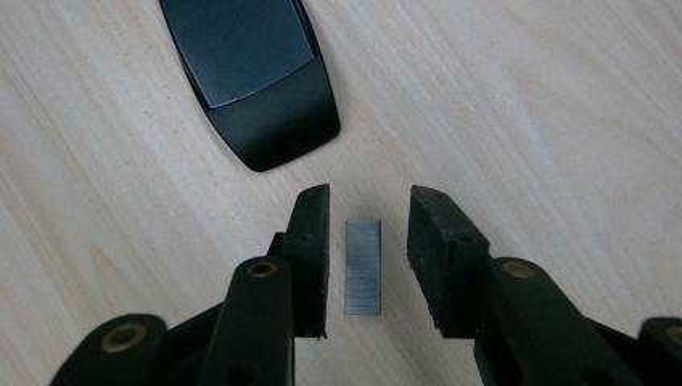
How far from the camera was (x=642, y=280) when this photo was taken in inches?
5.05

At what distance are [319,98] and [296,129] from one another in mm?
14

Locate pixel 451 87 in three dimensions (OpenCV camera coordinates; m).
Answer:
(0.043, -0.041, 0.135)

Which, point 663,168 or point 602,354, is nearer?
point 602,354

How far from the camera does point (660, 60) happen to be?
0.13 metres

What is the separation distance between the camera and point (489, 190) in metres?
0.13

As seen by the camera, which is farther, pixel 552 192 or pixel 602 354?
pixel 552 192

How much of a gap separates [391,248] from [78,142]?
0.14m

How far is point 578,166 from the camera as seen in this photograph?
131mm

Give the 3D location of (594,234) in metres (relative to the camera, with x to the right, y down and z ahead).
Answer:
(0.095, 0.015, 0.130)

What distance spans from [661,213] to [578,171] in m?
0.03

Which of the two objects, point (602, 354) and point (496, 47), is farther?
point (496, 47)

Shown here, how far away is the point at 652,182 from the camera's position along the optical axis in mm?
129

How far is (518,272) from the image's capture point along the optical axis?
2.65 inches

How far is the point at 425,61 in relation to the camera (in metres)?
0.14

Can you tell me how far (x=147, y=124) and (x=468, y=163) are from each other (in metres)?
0.13

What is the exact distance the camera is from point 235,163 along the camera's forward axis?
0.456ft
